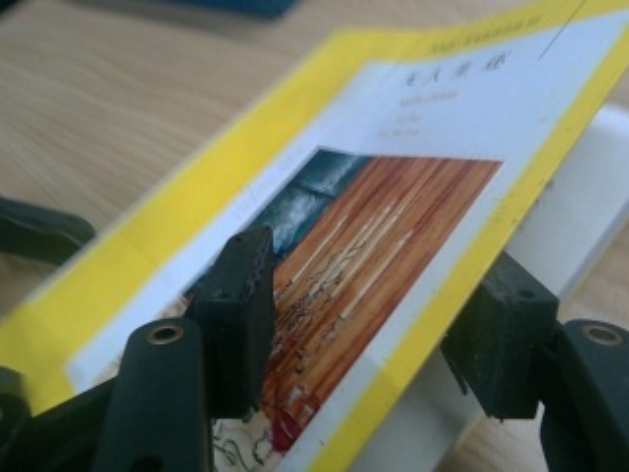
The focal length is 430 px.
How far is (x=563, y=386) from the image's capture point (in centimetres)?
6.4

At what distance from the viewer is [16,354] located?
0.491ft

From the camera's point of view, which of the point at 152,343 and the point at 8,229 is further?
the point at 8,229

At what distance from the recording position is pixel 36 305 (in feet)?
0.526

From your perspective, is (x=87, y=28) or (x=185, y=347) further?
(x=87, y=28)

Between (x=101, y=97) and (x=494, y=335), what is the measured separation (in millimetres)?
270

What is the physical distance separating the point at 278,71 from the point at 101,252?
0.128 metres

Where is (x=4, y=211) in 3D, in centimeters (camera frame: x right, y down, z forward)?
(-12.0, -1.0, 16.5)

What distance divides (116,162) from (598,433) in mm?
228

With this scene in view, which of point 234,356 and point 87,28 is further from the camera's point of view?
point 87,28

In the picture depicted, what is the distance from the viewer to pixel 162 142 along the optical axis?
8.69 inches

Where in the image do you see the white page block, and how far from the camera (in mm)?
[614, 187], 140 mm

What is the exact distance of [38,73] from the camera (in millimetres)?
305

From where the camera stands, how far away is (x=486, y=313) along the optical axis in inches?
2.94

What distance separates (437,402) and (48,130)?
0.265m

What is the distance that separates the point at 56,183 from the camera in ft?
0.744

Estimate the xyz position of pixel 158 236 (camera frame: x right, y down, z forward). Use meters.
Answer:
(-0.059, 0.000, 0.162)

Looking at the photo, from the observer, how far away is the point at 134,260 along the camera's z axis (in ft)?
0.516
